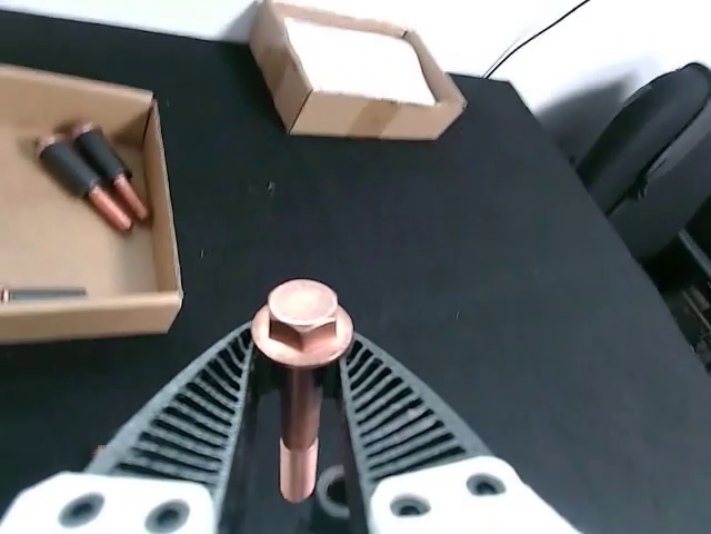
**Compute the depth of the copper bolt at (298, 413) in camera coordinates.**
12.5 centimeters.

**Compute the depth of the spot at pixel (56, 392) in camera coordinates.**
25.0 centimeters.

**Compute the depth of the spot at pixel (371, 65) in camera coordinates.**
48.0 centimeters.

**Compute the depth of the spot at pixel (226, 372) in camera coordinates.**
10.6 centimeters.

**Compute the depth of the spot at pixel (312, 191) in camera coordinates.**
41.0 centimeters.

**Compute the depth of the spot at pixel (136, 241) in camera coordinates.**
31.0 centimeters.

